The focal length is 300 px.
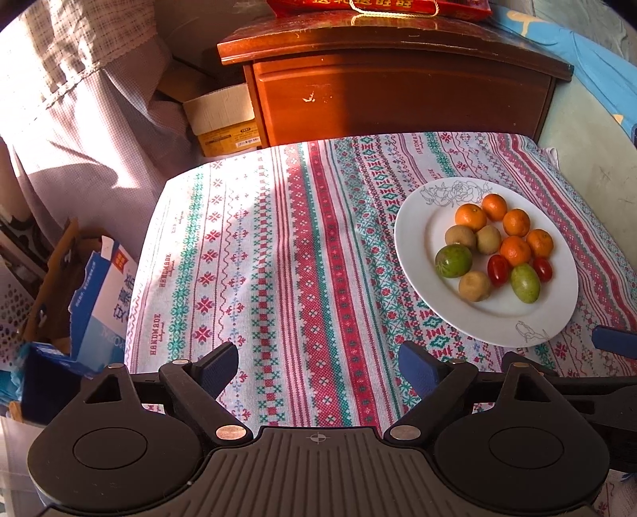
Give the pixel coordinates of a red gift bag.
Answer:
(378, 5)

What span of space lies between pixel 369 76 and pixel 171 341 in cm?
36.7

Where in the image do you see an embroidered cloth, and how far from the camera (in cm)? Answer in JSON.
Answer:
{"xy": [278, 259], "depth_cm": 27.6}

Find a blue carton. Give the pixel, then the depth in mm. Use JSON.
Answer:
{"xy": [104, 302], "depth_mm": 408}

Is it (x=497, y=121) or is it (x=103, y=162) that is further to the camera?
(x=103, y=162)

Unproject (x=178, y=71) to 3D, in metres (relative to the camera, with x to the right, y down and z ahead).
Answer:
(-0.320, -0.463, 0.502)

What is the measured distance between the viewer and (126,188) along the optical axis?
438mm

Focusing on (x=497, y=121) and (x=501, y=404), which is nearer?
(x=501, y=404)

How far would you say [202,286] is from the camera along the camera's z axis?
0.27 m

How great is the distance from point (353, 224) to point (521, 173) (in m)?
0.26

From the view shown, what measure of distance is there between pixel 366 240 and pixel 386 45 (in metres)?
0.23

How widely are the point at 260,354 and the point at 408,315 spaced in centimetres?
12.5

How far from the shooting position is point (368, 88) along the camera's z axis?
320 millimetres

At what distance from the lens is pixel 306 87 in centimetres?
31.7

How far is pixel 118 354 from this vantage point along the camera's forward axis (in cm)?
43.2

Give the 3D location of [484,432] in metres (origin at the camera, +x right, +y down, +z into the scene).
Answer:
(0.038, 0.037, 0.054)

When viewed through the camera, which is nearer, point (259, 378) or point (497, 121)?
point (259, 378)

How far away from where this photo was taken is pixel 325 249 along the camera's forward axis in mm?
283

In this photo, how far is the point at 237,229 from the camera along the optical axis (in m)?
0.31

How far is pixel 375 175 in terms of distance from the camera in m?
0.33
